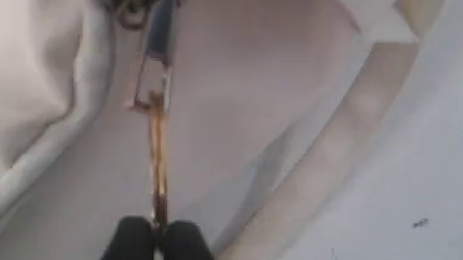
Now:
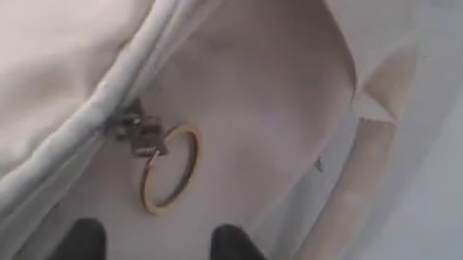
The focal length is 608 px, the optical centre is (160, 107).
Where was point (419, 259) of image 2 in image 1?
[428, 107]
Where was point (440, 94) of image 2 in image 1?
out of view
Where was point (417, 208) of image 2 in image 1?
[432, 52]
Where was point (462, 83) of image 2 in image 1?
out of view
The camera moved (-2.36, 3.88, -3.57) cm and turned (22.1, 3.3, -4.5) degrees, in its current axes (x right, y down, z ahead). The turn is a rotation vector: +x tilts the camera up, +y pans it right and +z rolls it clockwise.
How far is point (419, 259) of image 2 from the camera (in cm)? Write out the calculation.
In image 1: (428, 107)
Lens distortion: small
With the camera's turn undone = (428, 107) rotated by (-22.1, -3.3, 4.5) degrees = (397, 373)
Parallax in y = 373 - 259 = 114 px
Pixels from centre = 373 - 107 = 266 px
Depth = (focal length · move down - pixels from centre · move ahead) / parallax = (608 · 3.88 - 266 · (-3.57)) / 114 = (2359.04 - (-949.62)) / 114 = 3308.66 / 114 = 29.0 cm
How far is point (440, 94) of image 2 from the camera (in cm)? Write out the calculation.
In image 1: out of view, so can't triangulate
Estimated depth ≈ 31.0 cm
